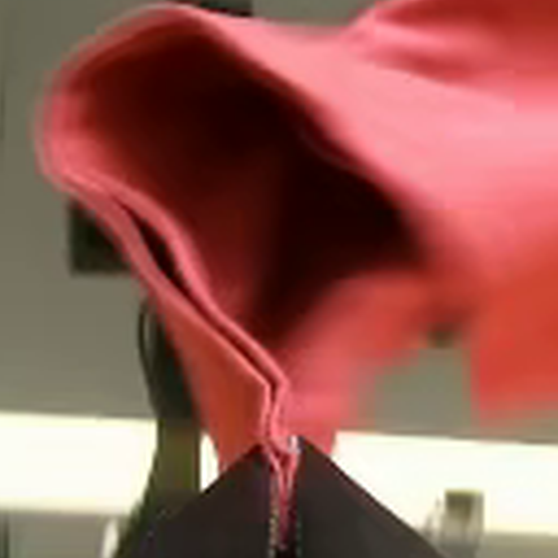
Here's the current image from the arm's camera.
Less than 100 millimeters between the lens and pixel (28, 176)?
No.
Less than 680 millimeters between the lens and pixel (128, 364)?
Yes.
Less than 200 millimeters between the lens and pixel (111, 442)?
No.
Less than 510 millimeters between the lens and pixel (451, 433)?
Yes.
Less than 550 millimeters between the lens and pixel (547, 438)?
Yes.
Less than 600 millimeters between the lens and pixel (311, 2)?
Yes.
